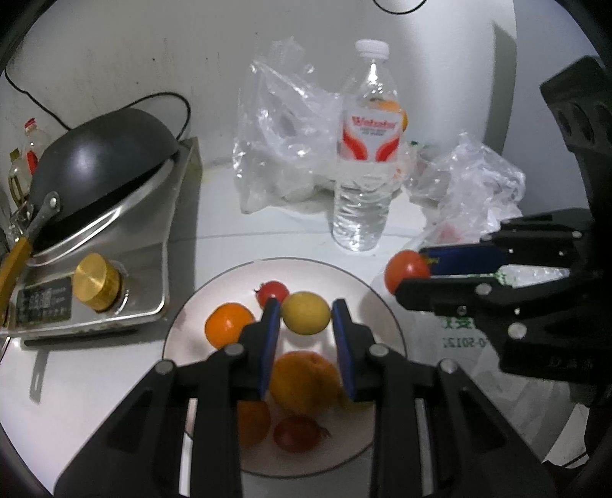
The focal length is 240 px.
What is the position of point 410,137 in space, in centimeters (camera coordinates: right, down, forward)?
(31.4, -32.2, 58.5)

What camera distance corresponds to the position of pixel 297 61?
0.277 meters

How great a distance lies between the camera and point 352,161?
0.668ft

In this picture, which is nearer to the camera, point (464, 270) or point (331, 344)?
point (464, 270)

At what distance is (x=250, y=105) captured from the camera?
26.1 centimetres

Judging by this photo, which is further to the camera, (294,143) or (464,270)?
(294,143)

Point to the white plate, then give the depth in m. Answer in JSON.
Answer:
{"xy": [367, 291], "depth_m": 0.185}

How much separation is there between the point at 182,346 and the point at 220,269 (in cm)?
10.9

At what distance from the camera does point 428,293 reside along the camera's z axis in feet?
0.325

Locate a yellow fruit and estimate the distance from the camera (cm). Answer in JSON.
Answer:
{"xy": [306, 312], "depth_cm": 11.6}

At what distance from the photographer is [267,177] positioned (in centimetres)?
30.9

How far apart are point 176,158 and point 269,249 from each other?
0.213 m

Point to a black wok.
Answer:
[99,168]

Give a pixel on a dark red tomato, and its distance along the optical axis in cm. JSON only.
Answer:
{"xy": [298, 433], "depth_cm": 10.4}

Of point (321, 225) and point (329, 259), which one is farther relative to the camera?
point (321, 225)

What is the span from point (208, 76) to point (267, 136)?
0.954 feet

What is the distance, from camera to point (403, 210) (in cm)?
34.3

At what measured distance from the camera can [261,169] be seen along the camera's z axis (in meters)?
0.295

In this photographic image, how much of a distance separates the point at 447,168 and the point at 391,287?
21.5cm

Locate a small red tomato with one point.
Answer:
(272, 292)

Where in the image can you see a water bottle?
(363, 161)

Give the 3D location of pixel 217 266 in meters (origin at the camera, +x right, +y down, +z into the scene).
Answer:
(-0.098, 0.021, 0.250)

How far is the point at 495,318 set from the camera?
0.205 feet
